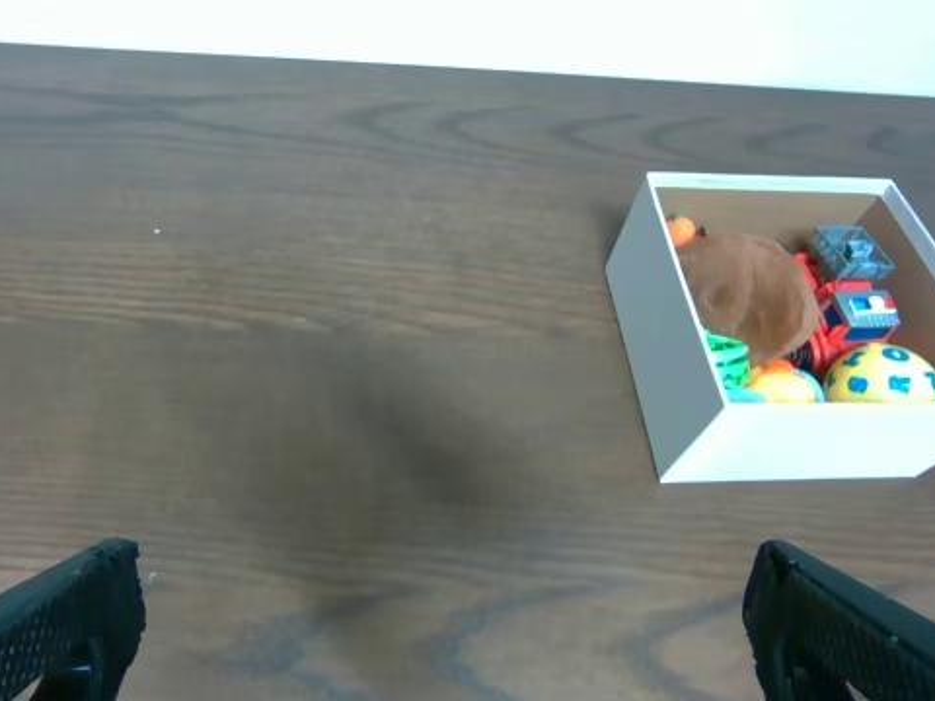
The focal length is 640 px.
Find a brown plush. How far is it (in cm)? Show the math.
Pixel: (752, 295)
Opposite edges: (730, 234), (774, 357)
Apparent span = √((774 − 730)² + (357 − 234)²) = 131 px
Actual span ≈ 8.6 cm
Distance = focal length × actual span ÷ apparent span = 640 × 8.6 ÷ 131 = 42.0 cm
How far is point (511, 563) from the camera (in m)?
0.38
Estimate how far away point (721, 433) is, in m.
0.36
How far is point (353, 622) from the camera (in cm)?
35.4
